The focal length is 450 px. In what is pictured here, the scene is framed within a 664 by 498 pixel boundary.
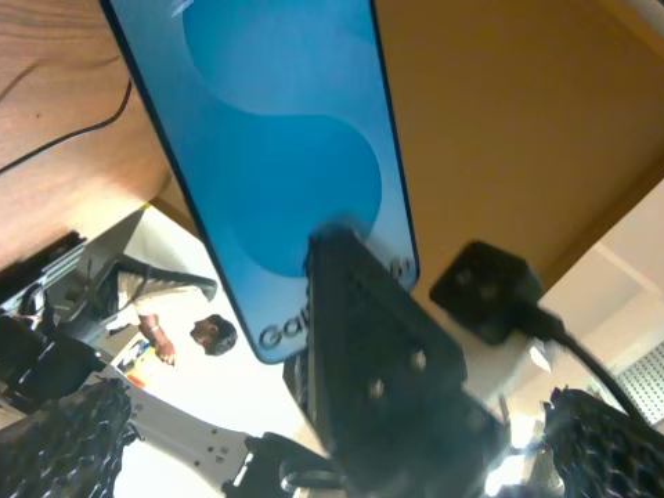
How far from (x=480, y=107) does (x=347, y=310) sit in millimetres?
782

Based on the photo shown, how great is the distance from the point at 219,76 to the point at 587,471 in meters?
0.134

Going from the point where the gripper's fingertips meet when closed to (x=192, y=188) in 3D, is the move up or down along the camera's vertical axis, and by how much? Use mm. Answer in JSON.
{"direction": "up", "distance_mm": 52}

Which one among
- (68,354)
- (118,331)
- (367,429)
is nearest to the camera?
(367,429)

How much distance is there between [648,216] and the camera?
6.086 ft

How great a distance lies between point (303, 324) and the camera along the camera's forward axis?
17.7cm

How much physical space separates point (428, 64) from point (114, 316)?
2108 mm

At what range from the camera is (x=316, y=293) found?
16.3cm

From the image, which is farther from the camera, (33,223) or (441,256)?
(441,256)

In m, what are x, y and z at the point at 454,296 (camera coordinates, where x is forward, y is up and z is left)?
(0.232, -0.025, -0.064)

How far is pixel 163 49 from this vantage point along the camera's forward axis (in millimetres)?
124

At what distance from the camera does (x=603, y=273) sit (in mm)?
2053

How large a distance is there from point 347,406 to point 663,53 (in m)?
0.927

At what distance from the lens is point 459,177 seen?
34.98 inches

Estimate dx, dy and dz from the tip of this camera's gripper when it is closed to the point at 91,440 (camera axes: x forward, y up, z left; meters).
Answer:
(-0.013, -0.001, 0.046)

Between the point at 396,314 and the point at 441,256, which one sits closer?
the point at 396,314

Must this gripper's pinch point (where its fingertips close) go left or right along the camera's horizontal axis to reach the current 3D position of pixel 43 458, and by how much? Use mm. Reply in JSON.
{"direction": "left", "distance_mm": 47}

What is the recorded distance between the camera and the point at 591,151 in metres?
0.837

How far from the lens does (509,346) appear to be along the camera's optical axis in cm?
20.7

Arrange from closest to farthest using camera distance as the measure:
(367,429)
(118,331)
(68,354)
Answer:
(367,429) < (68,354) < (118,331)

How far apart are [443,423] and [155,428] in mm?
405

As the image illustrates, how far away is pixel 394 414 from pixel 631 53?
0.889 metres

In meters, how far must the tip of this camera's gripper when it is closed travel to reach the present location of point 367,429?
0.082

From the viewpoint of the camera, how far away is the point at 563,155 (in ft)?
2.778

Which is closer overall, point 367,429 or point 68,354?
point 367,429

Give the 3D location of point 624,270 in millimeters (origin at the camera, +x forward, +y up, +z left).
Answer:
(1972, -98, -1328)

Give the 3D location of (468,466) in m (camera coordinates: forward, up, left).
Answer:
(0.170, -0.084, -0.053)
